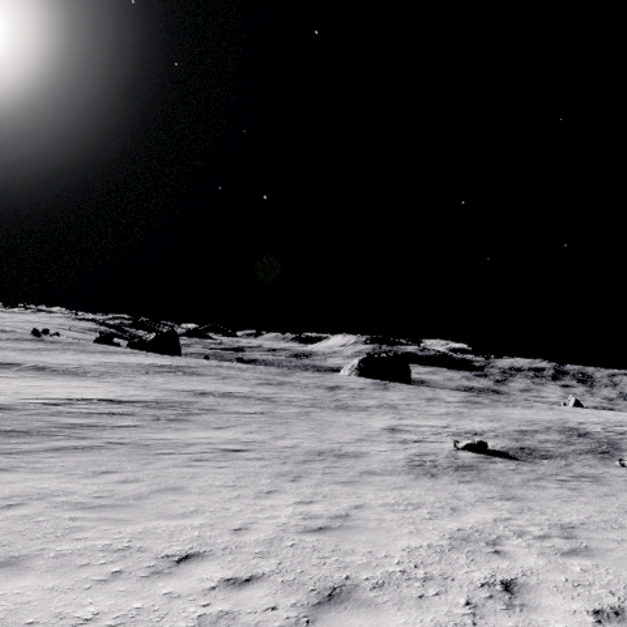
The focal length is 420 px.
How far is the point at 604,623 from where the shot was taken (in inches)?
153

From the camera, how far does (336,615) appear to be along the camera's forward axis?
4067 millimetres

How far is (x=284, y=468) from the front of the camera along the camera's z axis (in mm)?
12218

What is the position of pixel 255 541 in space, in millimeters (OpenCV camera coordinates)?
(-859, 3508, 6263)

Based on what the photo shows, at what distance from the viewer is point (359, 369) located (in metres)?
76.4

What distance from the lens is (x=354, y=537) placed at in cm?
655

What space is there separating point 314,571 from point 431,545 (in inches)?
85.5

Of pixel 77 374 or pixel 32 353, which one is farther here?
pixel 32 353

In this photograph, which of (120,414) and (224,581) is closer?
(224,581)

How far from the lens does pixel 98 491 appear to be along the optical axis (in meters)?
8.72

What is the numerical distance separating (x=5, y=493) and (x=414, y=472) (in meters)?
10.4

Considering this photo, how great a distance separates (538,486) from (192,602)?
11366mm

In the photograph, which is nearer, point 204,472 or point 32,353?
point 204,472

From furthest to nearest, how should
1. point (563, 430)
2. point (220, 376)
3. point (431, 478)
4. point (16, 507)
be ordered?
point (220, 376)
point (563, 430)
point (431, 478)
point (16, 507)

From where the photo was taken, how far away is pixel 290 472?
1176 centimetres

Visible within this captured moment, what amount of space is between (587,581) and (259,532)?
187 inches

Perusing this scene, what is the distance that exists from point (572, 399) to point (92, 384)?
7471 cm

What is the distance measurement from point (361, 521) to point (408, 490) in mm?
3522

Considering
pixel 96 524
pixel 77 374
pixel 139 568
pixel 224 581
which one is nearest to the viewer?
pixel 224 581

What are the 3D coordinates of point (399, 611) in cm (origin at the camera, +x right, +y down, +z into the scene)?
(90, 314, 414)

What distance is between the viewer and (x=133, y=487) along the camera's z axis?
9.16 m

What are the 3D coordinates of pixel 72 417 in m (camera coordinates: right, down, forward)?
(-10.05, 4.52, 18.28)

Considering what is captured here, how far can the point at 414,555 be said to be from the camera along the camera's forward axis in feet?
19.0
